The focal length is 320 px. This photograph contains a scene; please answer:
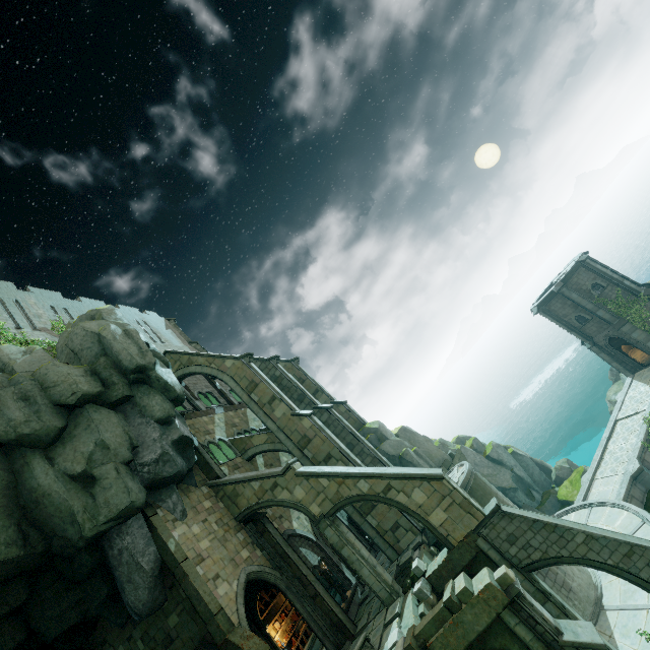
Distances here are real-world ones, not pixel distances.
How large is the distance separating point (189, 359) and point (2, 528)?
13.8 metres

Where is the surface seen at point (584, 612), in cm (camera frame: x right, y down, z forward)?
(1289, 1430, 1614)

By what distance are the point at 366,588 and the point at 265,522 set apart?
740 centimetres

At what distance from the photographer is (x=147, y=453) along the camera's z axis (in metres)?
15.8

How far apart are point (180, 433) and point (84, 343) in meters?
7.64

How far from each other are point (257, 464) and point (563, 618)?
689 inches

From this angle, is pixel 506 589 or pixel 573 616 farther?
pixel 573 616

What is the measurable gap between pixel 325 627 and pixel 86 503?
12.2 metres

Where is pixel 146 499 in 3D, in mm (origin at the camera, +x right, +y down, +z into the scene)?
(-8351, 8160, 15227)

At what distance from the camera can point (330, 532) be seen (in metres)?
15.8

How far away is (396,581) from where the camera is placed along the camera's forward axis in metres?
16.3

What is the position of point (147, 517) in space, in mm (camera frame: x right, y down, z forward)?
(-7967, 8651, 14609)

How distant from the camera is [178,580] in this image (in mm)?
13695

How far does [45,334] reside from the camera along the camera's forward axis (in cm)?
2188

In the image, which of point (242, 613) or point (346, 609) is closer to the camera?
point (242, 613)

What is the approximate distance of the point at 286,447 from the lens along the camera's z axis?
21562 mm

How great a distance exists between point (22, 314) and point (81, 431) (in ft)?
43.1

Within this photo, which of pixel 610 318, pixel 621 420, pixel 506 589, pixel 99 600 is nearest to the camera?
pixel 506 589

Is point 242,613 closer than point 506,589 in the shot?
No

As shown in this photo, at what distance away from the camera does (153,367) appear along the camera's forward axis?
18.2 meters

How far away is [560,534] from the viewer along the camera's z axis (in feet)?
42.5

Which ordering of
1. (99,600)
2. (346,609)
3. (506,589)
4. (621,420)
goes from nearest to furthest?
(506,589) < (99,600) < (346,609) < (621,420)

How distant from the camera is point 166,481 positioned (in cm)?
1577
